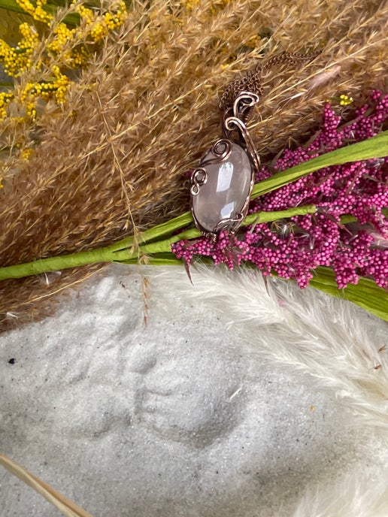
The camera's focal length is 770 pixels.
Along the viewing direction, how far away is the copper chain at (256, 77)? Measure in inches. It's roughly 9.9 in from the lens.
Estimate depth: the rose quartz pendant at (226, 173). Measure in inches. About 9.9 in from the camera.
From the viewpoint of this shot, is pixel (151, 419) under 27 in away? Yep
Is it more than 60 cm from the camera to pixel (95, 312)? Nope
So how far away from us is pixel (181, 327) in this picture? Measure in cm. 29.9 cm, roughly.
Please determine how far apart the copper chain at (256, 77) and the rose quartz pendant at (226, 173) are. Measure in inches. I'd say 1.3 in.
